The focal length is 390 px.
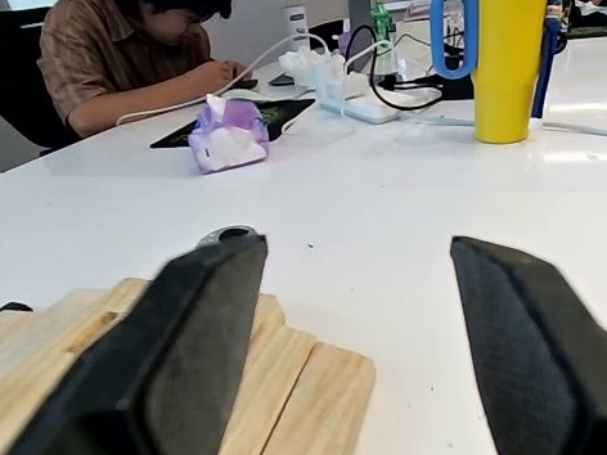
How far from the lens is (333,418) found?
0.181 meters

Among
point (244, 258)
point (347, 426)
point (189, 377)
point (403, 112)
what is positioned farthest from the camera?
point (403, 112)

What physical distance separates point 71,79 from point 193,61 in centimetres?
36.4

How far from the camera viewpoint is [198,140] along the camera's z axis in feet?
1.849

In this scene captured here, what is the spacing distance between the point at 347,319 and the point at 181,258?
201mm

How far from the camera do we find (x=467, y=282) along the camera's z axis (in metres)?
0.088

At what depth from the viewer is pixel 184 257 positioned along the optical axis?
3.20 inches

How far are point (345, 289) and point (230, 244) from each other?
210 mm

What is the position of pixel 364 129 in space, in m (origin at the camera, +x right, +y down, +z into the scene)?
(0.100, -0.160, 0.630)

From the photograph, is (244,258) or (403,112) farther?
(403,112)

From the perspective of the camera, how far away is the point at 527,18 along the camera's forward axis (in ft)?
1.317

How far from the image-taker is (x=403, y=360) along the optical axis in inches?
8.91

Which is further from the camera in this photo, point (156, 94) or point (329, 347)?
point (156, 94)

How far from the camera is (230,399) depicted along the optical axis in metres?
0.082

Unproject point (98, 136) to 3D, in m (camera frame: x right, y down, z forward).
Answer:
(-0.428, -0.191, 0.883)

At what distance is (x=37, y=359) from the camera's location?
0.834 feet

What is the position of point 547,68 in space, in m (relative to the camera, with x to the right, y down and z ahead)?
(0.284, -0.186, 0.431)

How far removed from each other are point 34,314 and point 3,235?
0.812 feet

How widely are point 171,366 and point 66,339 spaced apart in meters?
0.246

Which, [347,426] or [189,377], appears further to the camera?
[347,426]

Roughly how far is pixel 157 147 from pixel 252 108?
0.216 m

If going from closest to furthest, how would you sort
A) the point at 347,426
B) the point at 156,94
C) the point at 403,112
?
the point at 347,426 < the point at 403,112 < the point at 156,94

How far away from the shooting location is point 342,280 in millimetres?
302
